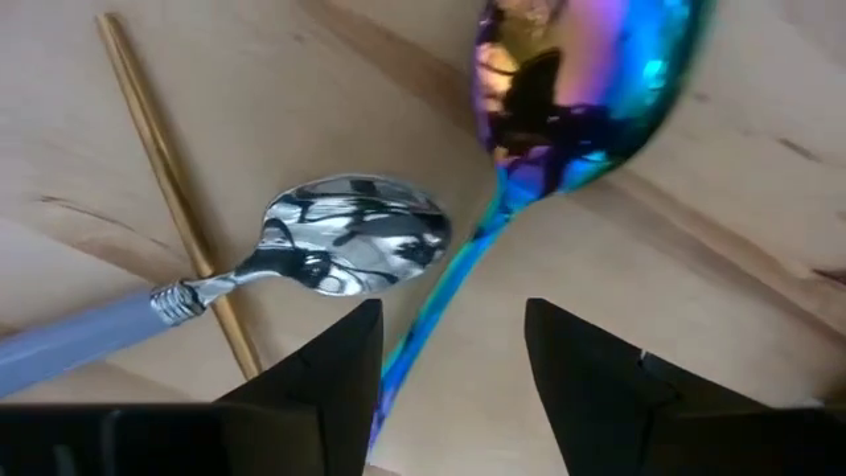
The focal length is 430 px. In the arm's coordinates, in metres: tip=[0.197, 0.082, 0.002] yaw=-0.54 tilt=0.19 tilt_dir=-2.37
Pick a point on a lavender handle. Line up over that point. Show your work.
Lavender handle: at (93, 337)
Spot straight below the gripper: (457, 281)
Offset right in the image ~ -0.109 m
Offset up in the image ~ -0.019 m
Image right, in the arm's axes = (cos(yaw), sin(yaw)) = (cos(-0.54), sin(-0.54)) = (0.858, -0.514)
Image up, in the arm's axes = (-sin(yaw), cos(yaw)) = (0.514, 0.858)
Move = offset right * image right + offset up * image up = -0.109 * (0.858, -0.514) + (-0.019) * (0.514, 0.858) = (-0.103, 0.040) m
New position = tip + move = (0.197, 0.082) + (-0.103, 0.040) = (0.094, 0.122) m
Length of the move = sqrt((-0.103)**2 + 0.040**2) = 0.110 m
Already lined up (within 0.02 m)? 0.110 >= 0.02, so no
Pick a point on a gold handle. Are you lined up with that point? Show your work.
Gold handle: at (173, 198)
Spot straight below the gripper: (457, 281)
Offset right in the image ~ -0.075 m
Offset up in the image ~ 0.024 m
Image right, in the arm's axes = (cos(yaw), sin(yaw)) = (cos(-0.54), sin(-0.54)) = (0.858, -0.514)
Image up, in the arm's axes = (-sin(yaw), cos(yaw)) = (0.514, 0.858)
Move = offset right * image right + offset up * image up = -0.075 * (0.858, -0.514) + 0.024 * (0.514, 0.858) = (-0.052, 0.059) m
New position = tip + move = (0.197, 0.082) + (-0.052, 0.059) = (0.145, 0.141) m
Length of the move = sqrt((-0.052)**2 + 0.059**2) = 0.079 m
Lined up (within 0.02 m)? 0.079 >= 0.02, so no
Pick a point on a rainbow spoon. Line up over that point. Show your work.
Rainbow spoon: at (582, 79)
Spot straight below the gripper: (457, 281)
Offset right in the image ~ 0.023 m
Offset up in the image ~ 0.056 m
Image right, in the arm's axes = (cos(yaw), sin(yaw)) = (cos(-0.54), sin(-0.54)) = (0.858, -0.514)
Image up, in the arm's axes = (-sin(yaw), cos(yaw)) = (0.514, 0.858)
Move = offset right * image right + offset up * image up = 0.023 * (0.858, -0.514) + 0.056 * (0.514, 0.858) = (0.049, 0.036) m
New position = tip + move = (0.197, 0.082) + (0.049, 0.036) = (0.246, 0.118) m
Length of the move = sqrt(0.049**2 + 0.036**2) = 0.061 m
Already lined up (within 0.02 m)? 0.061 >= 0.02, so no
